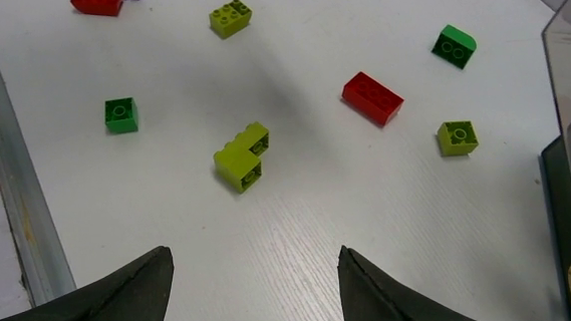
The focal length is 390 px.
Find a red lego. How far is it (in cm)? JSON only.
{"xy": [363, 92], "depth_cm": 45.2}
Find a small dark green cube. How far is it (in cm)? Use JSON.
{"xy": [120, 109], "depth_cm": 44.3}
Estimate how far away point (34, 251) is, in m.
0.39
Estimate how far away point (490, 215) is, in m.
0.41
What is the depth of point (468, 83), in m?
0.49
